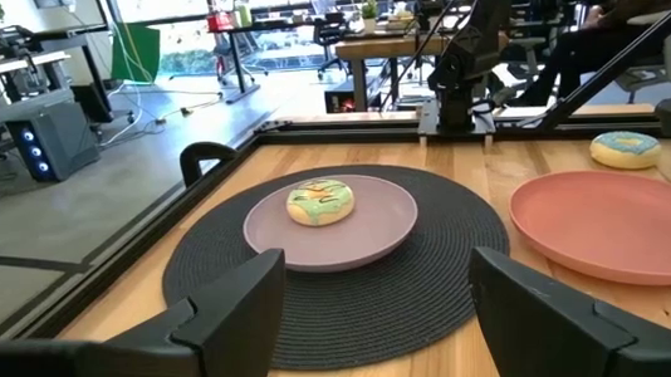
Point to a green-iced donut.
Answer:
(318, 202)

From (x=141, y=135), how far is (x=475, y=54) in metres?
4.399

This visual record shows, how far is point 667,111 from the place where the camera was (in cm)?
42.8

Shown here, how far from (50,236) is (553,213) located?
2.882 m

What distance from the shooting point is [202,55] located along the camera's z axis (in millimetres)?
4916

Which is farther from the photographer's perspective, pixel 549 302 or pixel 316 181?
pixel 316 181

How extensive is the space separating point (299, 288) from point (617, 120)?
0.628 meters

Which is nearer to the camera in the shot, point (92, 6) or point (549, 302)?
point (549, 302)

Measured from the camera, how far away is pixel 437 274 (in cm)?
39.6

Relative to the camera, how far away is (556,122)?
2.192 feet

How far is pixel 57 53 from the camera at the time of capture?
3751 millimetres

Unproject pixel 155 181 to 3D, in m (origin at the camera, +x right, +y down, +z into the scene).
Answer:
(-1.387, -0.052, 3.159)

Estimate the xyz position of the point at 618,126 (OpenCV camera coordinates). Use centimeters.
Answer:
(46.6, -10.2, 65.7)

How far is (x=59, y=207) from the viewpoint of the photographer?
2.900 m

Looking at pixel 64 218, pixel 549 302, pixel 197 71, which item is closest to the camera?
pixel 549 302

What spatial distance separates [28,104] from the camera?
3.422 m

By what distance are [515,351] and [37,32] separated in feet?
17.014

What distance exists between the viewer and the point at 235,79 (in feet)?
16.264

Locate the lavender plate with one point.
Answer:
[378,224]
